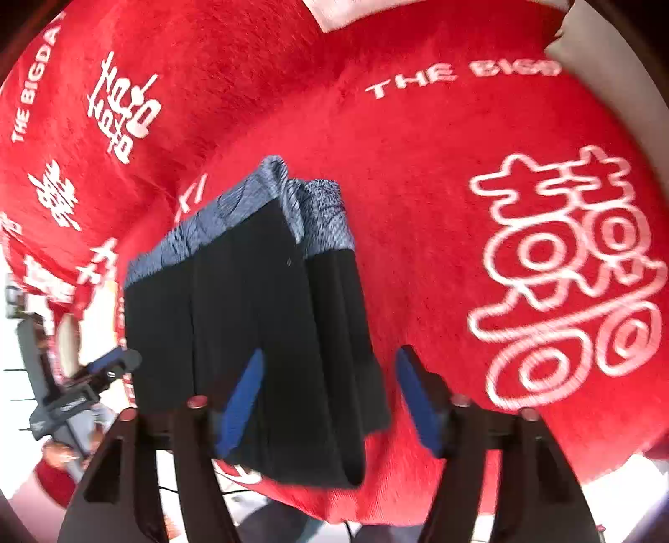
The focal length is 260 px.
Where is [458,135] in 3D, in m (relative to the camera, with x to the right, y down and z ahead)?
(0.097, -0.111, 0.149)

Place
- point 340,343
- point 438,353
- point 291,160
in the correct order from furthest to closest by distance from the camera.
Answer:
point 291,160 → point 438,353 → point 340,343

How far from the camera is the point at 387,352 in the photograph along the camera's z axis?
6.09 inches

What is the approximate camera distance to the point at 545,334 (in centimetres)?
10.9

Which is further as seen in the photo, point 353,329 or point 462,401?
point 353,329

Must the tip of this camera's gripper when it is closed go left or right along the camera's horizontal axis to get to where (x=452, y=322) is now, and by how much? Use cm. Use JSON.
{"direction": "right", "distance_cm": 7.3}

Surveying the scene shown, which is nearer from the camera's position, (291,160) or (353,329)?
(353,329)

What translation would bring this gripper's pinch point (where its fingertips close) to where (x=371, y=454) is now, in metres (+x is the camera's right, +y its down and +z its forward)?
(0.029, 0.083, 0.021)

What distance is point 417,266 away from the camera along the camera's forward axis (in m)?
0.154

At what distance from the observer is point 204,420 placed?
0.217ft

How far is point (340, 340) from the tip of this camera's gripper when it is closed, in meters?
0.021

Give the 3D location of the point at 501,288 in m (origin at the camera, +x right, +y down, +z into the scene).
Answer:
(0.103, 0.002, 0.126)

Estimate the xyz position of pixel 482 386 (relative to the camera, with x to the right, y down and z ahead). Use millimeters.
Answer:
(92, 61, 125)

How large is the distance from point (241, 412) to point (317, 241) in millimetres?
85

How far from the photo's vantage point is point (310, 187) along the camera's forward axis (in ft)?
0.435

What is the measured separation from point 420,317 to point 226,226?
0.125 metres

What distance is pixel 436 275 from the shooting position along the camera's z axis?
147mm

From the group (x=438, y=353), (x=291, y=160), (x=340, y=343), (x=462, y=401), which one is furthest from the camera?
(x=291, y=160)

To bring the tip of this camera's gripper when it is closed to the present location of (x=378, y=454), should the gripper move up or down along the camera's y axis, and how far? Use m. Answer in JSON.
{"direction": "down", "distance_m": 0.081}

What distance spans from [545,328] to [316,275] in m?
0.138

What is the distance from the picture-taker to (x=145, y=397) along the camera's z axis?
0.156 m

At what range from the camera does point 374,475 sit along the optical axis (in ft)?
0.481

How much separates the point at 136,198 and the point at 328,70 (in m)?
0.379

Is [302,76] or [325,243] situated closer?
[325,243]

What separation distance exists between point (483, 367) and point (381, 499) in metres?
0.125

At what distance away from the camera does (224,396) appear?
76 mm

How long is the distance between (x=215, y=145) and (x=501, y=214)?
0.339m
